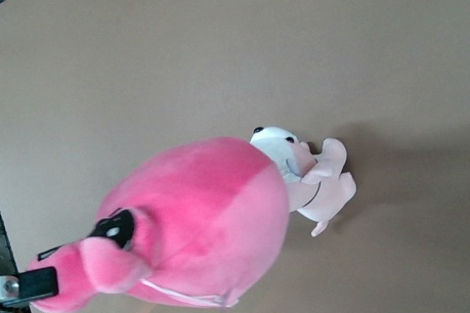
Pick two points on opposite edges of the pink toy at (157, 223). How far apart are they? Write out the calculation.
Actual span ≈ 11.8 cm
Edges: (155, 157), (161, 303)
Span in pixels = √((161 - 155)² + (303 - 157)²) = 146 px
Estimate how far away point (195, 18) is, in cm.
68.2
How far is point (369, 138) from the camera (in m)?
0.559
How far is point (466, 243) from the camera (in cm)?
51.9
